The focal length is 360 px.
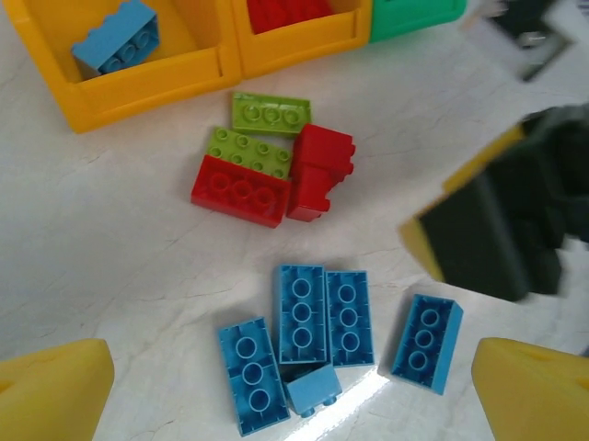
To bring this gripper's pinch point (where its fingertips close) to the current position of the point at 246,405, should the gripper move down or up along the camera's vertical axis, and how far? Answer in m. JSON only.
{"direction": "down", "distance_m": 0.076}

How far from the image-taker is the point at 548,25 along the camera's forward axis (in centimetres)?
14.2

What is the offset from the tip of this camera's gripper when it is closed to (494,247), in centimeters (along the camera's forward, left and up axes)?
(5.7, -8.5, 2.4)

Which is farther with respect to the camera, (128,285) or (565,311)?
(565,311)

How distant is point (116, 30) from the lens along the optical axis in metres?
0.24

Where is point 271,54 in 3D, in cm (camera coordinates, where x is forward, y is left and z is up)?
(26.7, 1.3, 12.4)

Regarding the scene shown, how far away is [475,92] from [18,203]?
1.344 feet

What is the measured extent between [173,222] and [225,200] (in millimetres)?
40

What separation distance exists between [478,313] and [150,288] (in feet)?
0.85

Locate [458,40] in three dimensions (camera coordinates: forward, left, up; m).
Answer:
(0.383, -0.181, 0.194)

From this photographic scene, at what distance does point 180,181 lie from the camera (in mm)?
262

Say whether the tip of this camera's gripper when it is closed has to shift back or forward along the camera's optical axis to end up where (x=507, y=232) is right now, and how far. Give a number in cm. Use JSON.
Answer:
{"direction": "forward", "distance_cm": 5.4}

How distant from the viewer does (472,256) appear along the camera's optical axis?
0.16 meters

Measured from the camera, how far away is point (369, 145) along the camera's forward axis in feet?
1.03

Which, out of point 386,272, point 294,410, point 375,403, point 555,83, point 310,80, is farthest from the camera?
point 555,83

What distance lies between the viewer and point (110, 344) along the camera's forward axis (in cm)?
22.3

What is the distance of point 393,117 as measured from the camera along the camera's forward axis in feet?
1.09

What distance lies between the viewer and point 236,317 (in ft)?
0.81

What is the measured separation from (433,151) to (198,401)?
0.28 meters

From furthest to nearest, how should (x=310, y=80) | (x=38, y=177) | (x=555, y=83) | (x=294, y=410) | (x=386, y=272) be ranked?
1. (x=555, y=83)
2. (x=310, y=80)
3. (x=386, y=272)
4. (x=38, y=177)
5. (x=294, y=410)

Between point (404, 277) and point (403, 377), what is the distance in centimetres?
7.7

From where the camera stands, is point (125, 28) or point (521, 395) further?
point (125, 28)

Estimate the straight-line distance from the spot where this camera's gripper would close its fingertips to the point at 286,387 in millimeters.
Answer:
140

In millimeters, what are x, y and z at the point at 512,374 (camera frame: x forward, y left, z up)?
(78, -49, -33)

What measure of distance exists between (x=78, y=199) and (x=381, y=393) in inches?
9.90

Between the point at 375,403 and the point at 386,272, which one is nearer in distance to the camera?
the point at 375,403

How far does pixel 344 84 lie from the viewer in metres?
0.33
